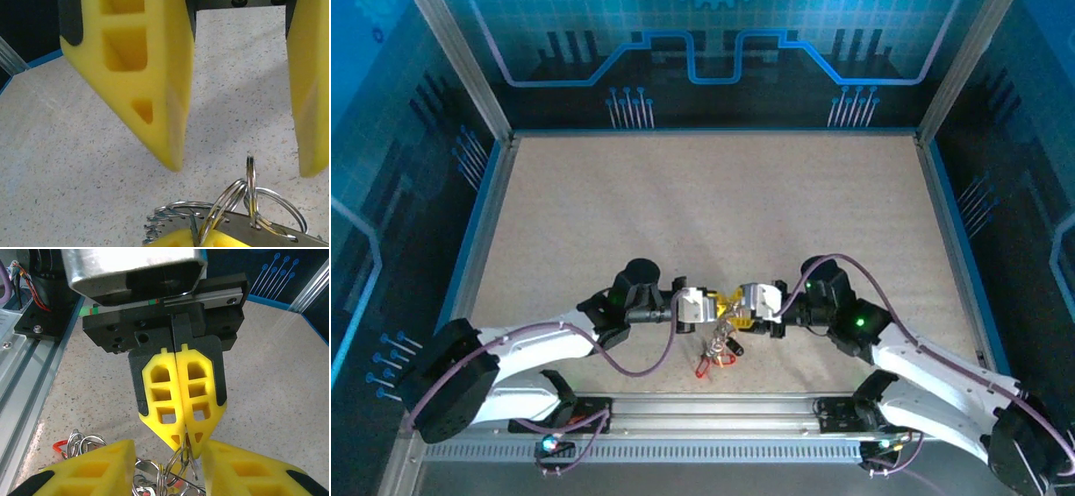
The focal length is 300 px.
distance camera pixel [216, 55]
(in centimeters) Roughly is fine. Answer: 42 centimetres
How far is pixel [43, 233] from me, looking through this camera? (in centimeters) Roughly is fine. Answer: 34 centimetres
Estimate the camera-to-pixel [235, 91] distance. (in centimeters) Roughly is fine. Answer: 35 centimetres
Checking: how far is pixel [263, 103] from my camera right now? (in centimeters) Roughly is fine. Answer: 31 centimetres
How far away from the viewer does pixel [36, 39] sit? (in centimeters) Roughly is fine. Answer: 76 centimetres
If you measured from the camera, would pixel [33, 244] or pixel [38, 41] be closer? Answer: pixel [33, 244]
